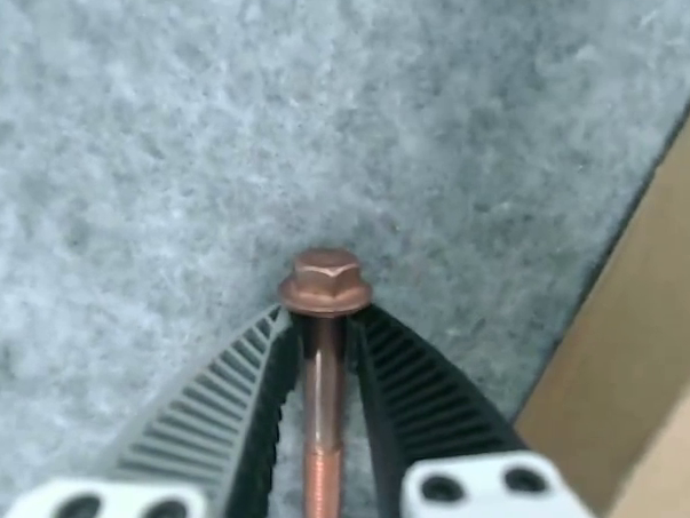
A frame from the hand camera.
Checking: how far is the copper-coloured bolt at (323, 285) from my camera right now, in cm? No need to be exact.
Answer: approx. 11 cm
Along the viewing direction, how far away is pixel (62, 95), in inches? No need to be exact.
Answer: approx. 4 in
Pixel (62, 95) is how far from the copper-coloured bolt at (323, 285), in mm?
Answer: approx. 66 mm
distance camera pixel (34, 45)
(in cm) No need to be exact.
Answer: approx. 10 cm
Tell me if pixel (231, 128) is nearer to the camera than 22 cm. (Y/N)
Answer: Y
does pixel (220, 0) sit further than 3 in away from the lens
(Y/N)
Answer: Y
